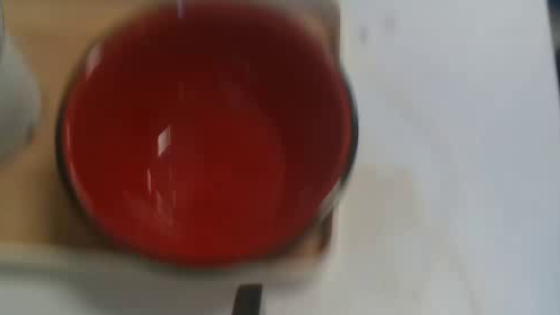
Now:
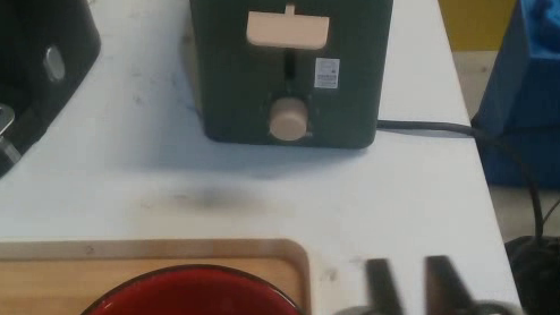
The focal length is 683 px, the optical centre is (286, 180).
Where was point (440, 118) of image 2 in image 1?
out of view
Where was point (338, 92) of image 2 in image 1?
out of view
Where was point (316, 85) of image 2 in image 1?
out of view
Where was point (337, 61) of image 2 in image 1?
out of view
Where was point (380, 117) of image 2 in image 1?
out of view
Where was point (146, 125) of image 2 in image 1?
out of view
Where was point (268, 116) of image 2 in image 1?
out of view
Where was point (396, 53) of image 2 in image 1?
out of view
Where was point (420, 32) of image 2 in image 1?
out of view
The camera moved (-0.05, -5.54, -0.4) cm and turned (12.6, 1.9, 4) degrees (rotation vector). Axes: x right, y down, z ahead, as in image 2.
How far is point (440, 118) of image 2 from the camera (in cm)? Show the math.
Match in image 1: out of view, so can't triangulate
Depth by eye ~ 56.3 cm
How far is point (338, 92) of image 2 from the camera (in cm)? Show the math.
Match in image 1: out of view, so can't triangulate
Depth by eye ~ 48.1 cm
